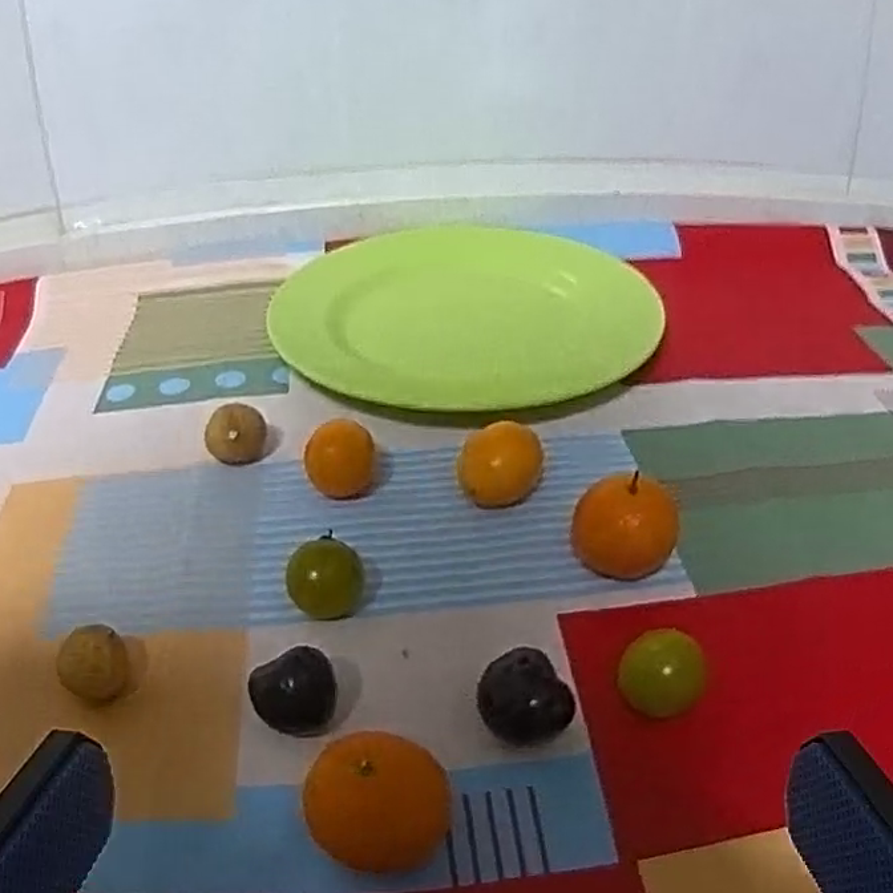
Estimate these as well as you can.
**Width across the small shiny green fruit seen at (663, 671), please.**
2.9 cm

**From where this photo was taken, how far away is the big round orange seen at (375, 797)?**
20.3 cm

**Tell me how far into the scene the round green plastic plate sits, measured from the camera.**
46.0 cm

